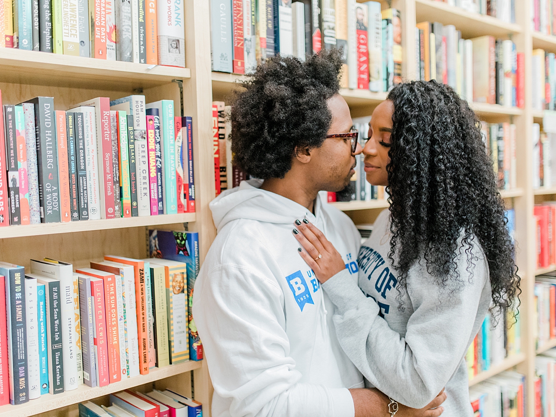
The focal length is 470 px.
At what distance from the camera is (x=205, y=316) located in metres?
1.06

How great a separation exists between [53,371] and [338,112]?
2.92 ft

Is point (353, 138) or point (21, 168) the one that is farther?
point (353, 138)

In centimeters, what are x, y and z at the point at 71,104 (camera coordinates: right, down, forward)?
(-54, -27, 124)

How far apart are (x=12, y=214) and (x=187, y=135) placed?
0.43 meters

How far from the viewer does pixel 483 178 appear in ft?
3.69

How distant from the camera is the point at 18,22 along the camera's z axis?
92 cm

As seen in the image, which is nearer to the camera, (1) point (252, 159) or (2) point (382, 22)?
(1) point (252, 159)

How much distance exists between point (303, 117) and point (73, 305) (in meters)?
0.68

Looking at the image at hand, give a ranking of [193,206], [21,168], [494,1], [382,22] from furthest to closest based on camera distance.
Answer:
[494,1]
[382,22]
[193,206]
[21,168]

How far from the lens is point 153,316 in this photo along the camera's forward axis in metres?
1.12

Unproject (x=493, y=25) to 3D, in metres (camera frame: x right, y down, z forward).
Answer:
(0.83, -0.71, 1.83)

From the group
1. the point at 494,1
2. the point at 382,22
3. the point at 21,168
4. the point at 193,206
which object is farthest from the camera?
the point at 494,1

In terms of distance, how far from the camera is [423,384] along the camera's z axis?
105 cm

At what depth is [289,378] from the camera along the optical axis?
1008 millimetres

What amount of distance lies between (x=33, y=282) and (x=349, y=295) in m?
0.69

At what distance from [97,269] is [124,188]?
0.76ft

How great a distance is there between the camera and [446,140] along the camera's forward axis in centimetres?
110

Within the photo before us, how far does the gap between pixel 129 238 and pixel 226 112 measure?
1.47 ft

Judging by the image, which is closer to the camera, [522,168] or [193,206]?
[193,206]

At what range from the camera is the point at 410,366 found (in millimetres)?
1056

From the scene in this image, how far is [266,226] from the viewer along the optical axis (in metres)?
1.15

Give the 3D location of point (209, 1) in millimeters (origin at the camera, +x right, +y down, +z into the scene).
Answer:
(-169, -511, 1160)
